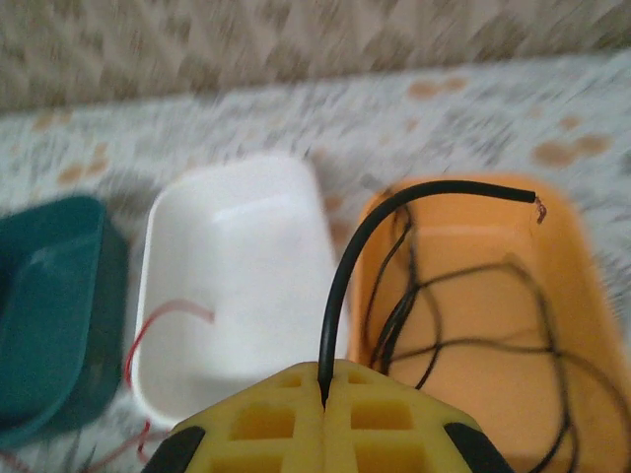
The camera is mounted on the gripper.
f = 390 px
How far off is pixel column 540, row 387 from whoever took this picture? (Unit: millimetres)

Pixel column 540, row 387 sits about 278 mm away.

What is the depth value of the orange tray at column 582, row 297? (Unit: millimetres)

I'd say 262 mm.

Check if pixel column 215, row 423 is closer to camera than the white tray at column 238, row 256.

yep

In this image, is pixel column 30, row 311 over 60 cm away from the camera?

nope

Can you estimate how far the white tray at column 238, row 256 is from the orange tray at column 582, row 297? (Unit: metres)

That's roughly 0.298 m.

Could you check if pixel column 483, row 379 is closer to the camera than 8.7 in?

nope

